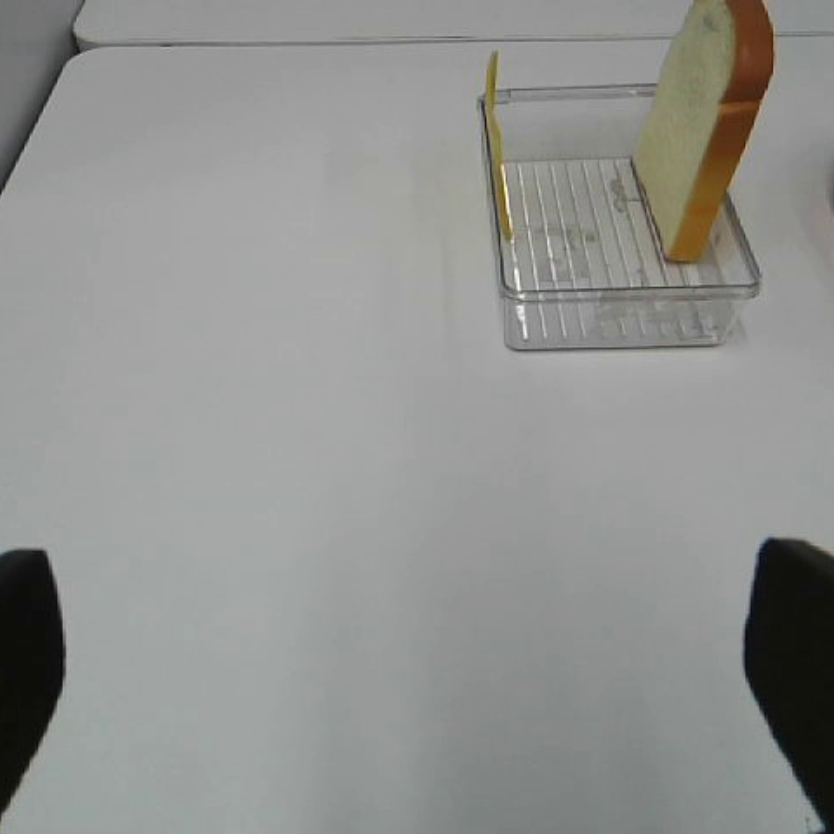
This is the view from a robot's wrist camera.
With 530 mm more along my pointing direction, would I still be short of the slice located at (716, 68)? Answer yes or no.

no

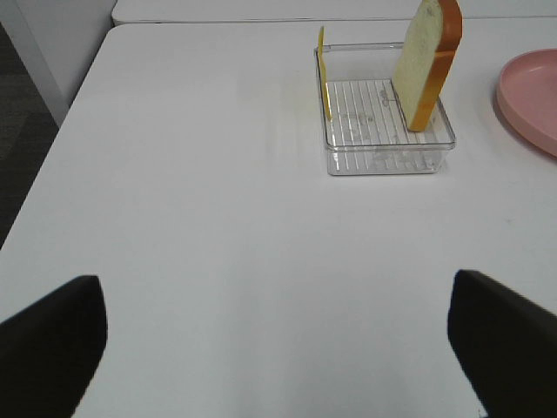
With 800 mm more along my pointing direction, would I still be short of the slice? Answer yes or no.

no

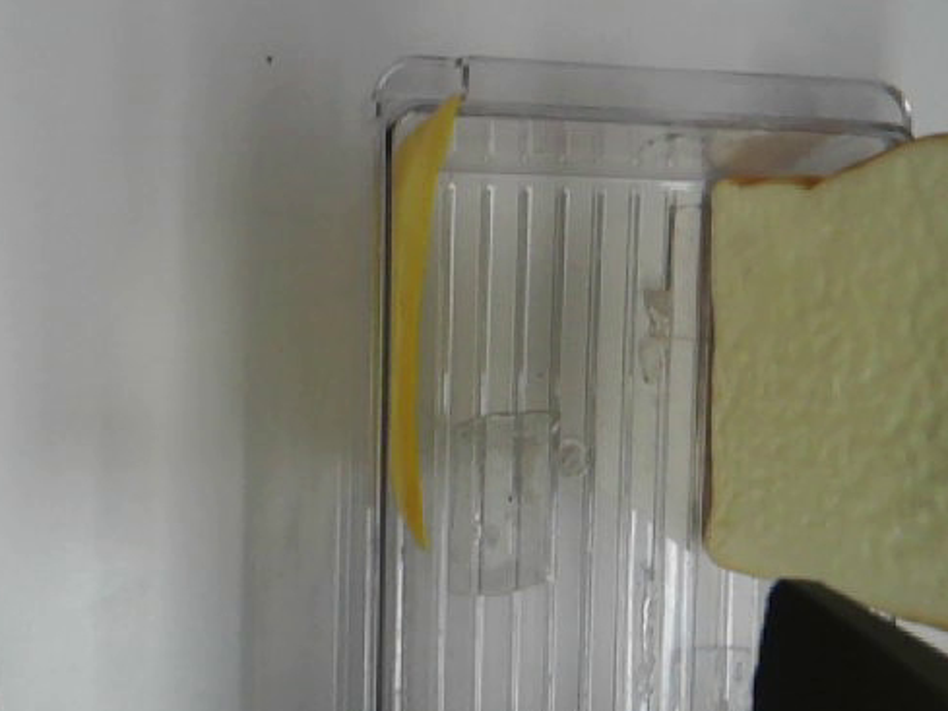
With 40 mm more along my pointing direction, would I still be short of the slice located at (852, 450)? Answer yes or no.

yes

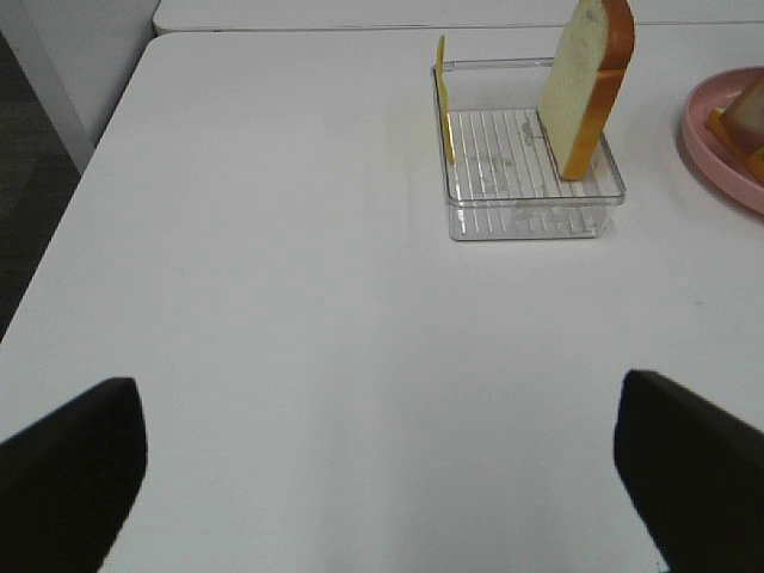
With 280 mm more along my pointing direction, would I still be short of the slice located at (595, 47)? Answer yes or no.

yes

